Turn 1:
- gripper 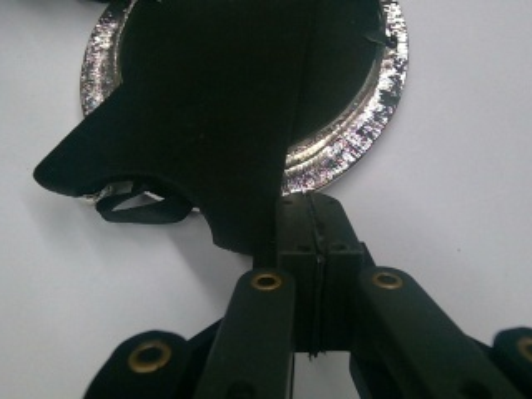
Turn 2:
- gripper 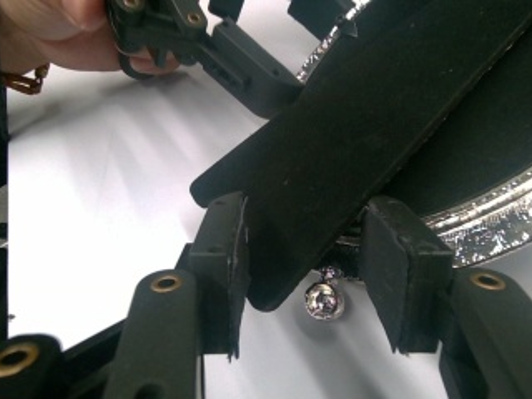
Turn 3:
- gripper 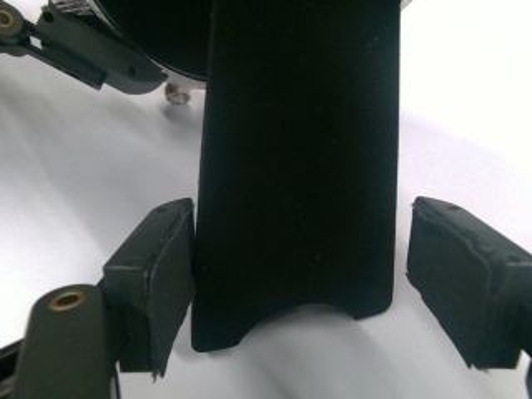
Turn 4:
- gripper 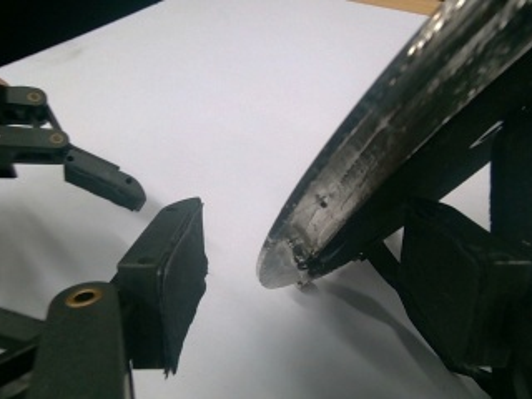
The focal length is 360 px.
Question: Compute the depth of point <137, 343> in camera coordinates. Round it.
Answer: 7 centimeters

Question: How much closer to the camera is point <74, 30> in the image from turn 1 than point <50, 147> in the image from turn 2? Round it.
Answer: 8 centimeters

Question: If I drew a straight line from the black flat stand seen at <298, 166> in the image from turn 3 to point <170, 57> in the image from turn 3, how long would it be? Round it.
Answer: 7 centimeters

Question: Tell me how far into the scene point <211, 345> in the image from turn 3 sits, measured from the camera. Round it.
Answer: 10 centimeters

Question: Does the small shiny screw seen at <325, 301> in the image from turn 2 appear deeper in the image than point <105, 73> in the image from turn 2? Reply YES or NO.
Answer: NO

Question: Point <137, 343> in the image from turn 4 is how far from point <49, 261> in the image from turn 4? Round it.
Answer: 17 centimeters

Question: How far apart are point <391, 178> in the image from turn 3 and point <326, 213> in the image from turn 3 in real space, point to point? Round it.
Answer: 2 centimeters

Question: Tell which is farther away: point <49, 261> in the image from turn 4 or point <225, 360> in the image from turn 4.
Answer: point <49, 261> in the image from turn 4

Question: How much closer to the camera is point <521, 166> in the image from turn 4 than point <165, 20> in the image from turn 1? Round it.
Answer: 6 centimeters

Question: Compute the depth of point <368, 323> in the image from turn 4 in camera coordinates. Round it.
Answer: 17 centimeters

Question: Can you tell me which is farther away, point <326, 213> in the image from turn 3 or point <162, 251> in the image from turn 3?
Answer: point <326, 213> in the image from turn 3

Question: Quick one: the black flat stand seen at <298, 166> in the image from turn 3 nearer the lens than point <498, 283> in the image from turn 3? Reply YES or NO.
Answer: NO

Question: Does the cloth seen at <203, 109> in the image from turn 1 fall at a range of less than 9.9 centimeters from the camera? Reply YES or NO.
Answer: NO

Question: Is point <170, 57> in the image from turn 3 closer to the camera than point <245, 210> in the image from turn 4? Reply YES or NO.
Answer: YES

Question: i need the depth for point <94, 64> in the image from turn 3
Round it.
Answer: 12 centimeters

